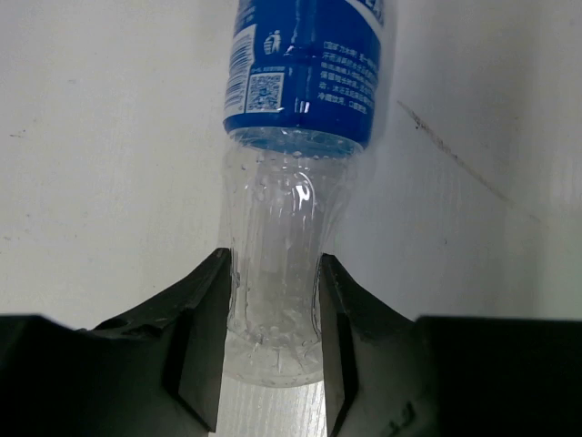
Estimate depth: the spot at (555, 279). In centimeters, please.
About 15.6 cm from the camera.
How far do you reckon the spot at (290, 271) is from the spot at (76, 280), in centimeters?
Close to 13.9 cm.
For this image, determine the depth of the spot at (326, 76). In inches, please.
4.9 in from the camera.
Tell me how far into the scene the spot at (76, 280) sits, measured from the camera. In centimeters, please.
21.9 cm.
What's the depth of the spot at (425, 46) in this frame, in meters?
About 0.177 m.
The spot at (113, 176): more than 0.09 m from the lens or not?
yep
